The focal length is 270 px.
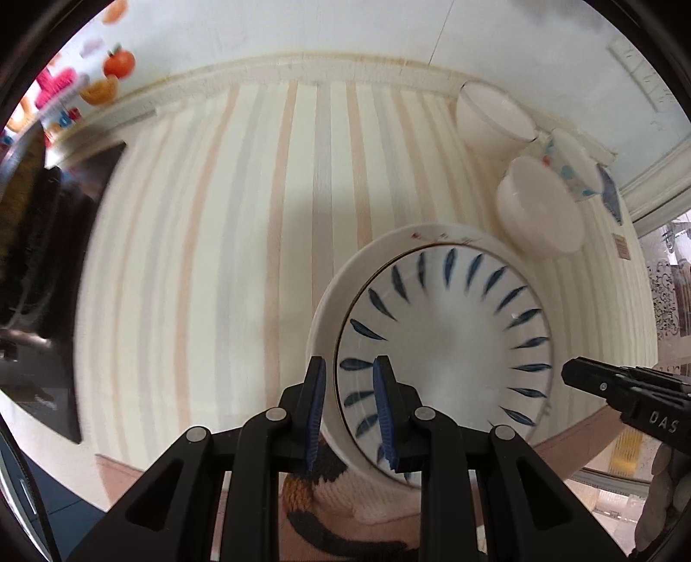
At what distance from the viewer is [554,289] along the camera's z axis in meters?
0.232

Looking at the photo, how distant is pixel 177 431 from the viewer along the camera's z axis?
0.163 m

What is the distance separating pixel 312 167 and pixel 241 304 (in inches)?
5.60

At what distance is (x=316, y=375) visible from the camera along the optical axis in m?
0.100

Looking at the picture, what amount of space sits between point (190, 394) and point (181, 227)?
0.147m

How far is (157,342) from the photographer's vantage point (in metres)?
0.179

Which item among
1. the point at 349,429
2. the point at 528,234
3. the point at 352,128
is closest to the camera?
the point at 349,429

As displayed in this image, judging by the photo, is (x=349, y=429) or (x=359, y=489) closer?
(x=349, y=429)

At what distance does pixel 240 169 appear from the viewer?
0.223 metres

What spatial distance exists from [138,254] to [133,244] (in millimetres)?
16

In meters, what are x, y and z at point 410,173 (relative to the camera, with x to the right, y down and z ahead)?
(0.063, -0.120, 0.241)

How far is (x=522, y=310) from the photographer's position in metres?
0.181

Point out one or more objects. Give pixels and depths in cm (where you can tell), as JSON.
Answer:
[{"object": "blue-leaf plate", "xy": [445, 341], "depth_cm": 19.4}, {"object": "larger white plate", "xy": [341, 277], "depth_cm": 16.3}, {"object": "striped counter", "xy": [242, 224], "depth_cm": 21.0}, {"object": "dark stovetop", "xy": [52, 277]}]

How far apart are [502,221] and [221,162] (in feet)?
0.947

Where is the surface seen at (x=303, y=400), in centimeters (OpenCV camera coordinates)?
(-1.6, 3.8, 8.8)

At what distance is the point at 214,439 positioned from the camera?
0.066 metres

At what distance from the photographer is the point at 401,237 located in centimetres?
17.5

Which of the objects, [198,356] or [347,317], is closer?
[347,317]
